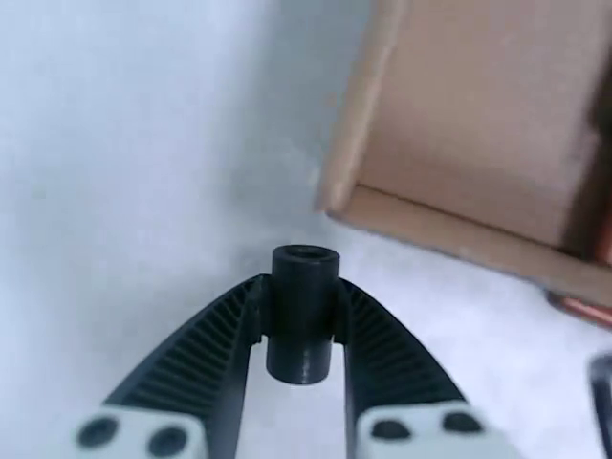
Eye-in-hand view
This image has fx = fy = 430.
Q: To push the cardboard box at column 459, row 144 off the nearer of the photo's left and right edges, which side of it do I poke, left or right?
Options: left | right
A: left
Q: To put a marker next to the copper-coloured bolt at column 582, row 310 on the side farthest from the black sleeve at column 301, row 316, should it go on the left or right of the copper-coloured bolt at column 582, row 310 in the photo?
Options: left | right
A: right
